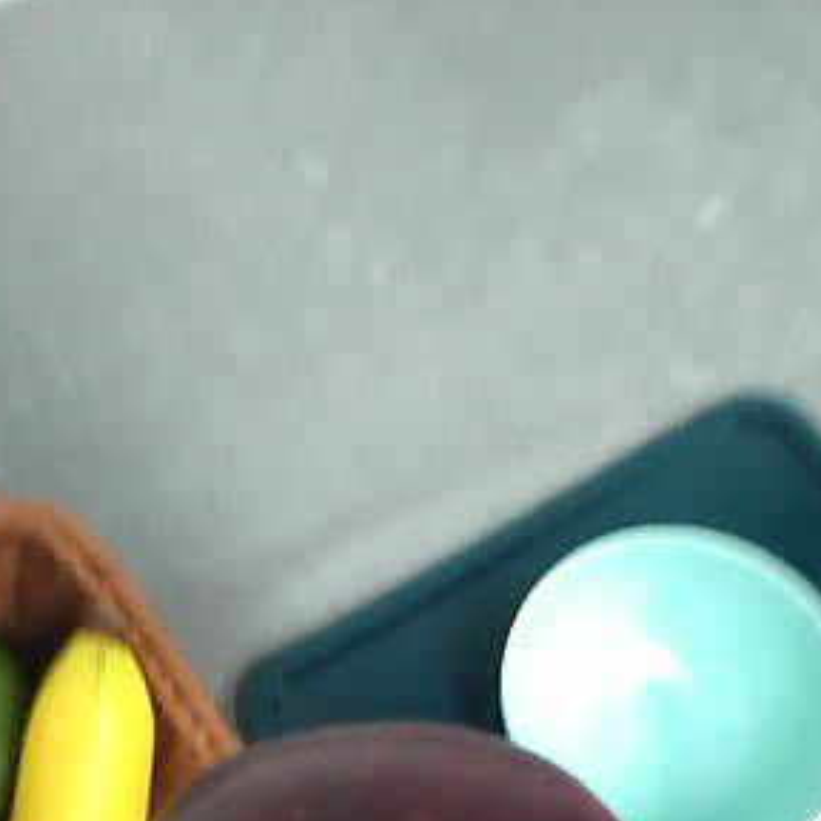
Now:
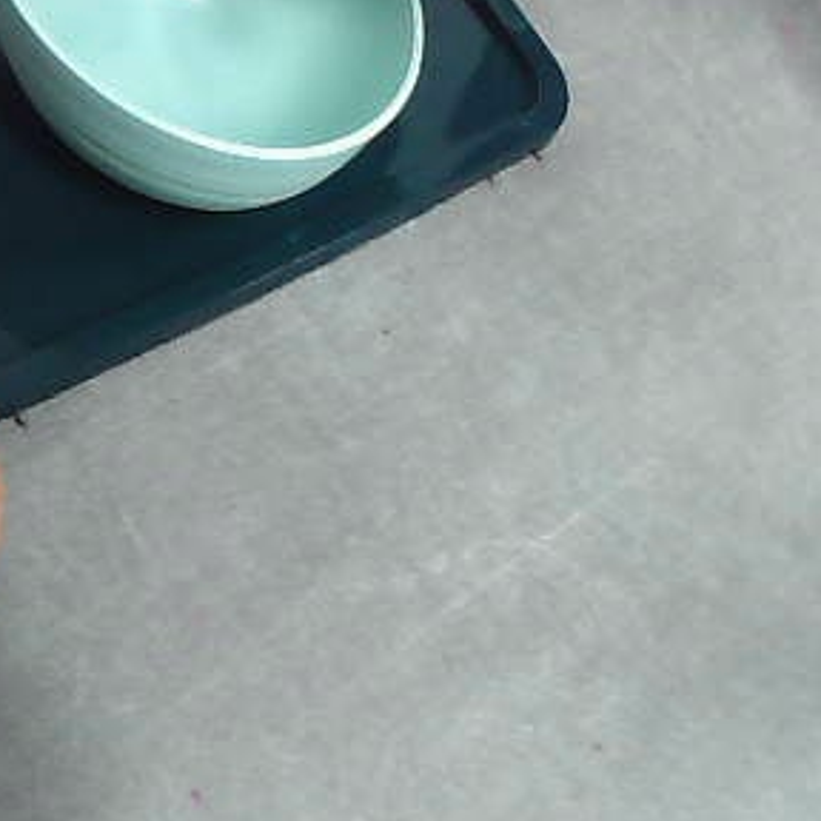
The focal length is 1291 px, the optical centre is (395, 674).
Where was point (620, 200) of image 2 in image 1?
out of view
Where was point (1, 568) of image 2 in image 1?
out of view
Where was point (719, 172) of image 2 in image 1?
out of view
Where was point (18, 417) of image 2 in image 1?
out of view
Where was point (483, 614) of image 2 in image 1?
out of view
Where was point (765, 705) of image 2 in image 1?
out of view
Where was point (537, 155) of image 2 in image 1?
out of view
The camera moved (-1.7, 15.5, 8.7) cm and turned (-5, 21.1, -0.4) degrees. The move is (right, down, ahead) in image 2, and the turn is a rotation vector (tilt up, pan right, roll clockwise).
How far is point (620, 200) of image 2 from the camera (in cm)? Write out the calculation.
In image 1: out of view, so can't triangulate
Estimated depth ≈ 46.2 cm
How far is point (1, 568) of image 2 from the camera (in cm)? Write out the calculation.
In image 1: out of view, so can't triangulate
Estimated depth ≈ 33.0 cm
